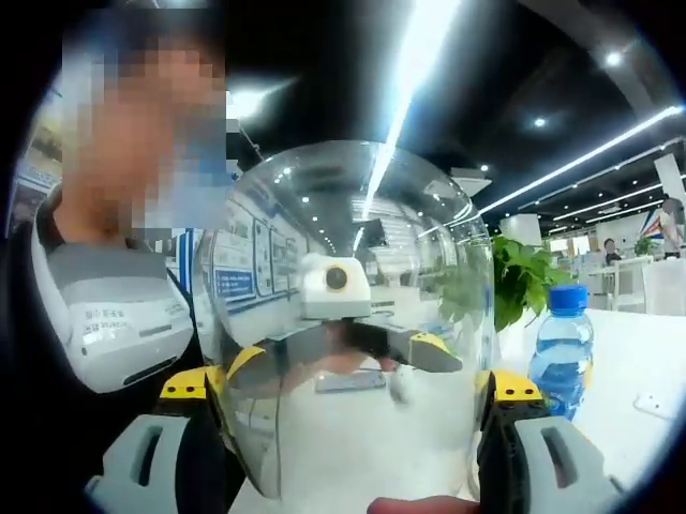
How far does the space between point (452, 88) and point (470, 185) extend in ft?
6.90

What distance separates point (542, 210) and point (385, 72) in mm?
5479

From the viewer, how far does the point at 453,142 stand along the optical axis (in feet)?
8.70

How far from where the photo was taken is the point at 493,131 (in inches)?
87.19

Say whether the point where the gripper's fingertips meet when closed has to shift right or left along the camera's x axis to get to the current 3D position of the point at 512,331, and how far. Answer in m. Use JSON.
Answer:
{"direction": "right", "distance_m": 0.406}

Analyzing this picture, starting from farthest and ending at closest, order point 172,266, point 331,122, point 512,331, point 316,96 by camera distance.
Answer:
point 331,122 → point 316,96 → point 172,266 → point 512,331

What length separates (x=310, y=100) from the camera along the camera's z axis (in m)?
1.95

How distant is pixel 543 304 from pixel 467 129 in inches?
115.01

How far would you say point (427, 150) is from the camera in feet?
9.55

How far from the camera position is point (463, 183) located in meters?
3.40

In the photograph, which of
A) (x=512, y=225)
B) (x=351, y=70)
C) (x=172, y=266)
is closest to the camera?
(x=172, y=266)

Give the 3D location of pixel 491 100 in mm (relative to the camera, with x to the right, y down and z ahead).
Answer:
(1580, -1858, 1696)

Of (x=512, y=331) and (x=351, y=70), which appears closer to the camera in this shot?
(x=512, y=331)

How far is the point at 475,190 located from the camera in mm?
3606

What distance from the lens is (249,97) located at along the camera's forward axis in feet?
4.73

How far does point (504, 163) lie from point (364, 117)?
8.007ft

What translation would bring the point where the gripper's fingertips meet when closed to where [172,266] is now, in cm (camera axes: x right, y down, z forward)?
(-135.5, -3.6, 117.3)

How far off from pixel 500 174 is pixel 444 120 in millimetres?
1791

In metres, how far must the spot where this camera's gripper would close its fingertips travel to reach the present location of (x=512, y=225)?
6.37

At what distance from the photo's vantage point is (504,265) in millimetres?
413

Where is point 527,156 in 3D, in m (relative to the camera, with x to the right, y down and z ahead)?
(2.807, -1.707, 2.504)

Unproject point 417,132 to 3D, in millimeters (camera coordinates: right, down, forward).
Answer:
(856, -1723, 2528)

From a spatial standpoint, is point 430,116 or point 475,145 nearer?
point 430,116

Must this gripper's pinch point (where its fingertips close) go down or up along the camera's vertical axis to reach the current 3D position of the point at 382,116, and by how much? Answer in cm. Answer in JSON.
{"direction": "up", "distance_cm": 177.4}

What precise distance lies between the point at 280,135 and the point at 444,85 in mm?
2067

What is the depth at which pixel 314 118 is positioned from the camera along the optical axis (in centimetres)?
226.0

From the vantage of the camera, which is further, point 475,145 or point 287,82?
point 475,145
